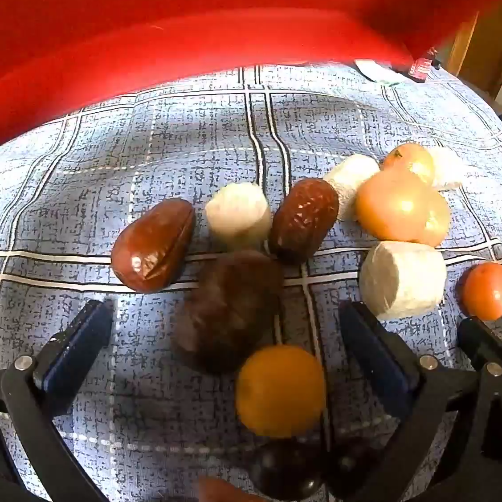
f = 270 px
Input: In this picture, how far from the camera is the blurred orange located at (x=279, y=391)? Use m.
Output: ~0.070 metres.
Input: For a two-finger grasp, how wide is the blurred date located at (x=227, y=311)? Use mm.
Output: ~31 millimetres.
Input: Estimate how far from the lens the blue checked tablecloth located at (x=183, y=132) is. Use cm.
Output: ~18.0 centimetres.
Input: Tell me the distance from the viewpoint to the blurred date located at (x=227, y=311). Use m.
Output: ~0.088 metres.
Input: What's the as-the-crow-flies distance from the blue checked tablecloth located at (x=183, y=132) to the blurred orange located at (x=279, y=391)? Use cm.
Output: ~16.4 centimetres.
